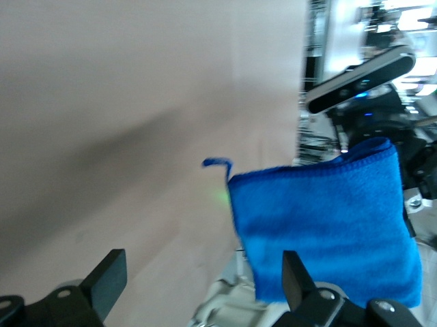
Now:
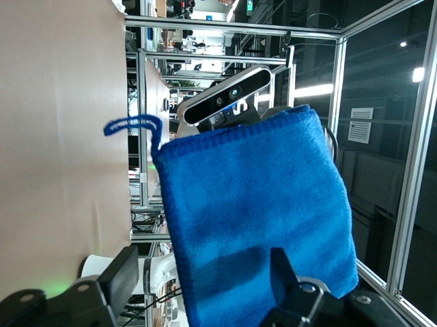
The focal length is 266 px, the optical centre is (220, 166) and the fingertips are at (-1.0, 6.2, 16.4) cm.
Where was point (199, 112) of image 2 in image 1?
[323, 102]
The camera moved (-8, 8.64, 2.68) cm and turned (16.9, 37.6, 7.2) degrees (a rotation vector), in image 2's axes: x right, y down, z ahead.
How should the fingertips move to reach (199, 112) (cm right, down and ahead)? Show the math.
Same point in image 1: (323, 102)
Lens distortion: small
Corrected for the turn = (323, 102) rotated by (-16.9, -37.6, -7.2) degrees = (137, 184)
Disparity in y = 184 − 112 = 72 px
Pixels from centre = 184 − 166 = 18 px
Depth = (focal length × move down − pixels from centre × move ahead) ÷ disparity = (266 × 8.64 − 18 × 2.68) ÷ 72 = (2298.24 − 48.24) ÷ 72 = 2250 ÷ 72 = 31.2 cm
Right of the camera = (x − centre x) × depth ÷ focal length = (199 − 220) × 31.2 ÷ 266 = -2.5 cm
Down from the camera = (y − centre y) × depth ÷ focal length = (112 − 166) × 31.2 ÷ 266 = -6.3 cm
Offset = (right, down, depth) − fingertips = (-2.5, -6.3, 31.2) − (-1.0, 6.2, 16.4) = (-1.5, -12.5, 14.8) cm
Between the fingers? no
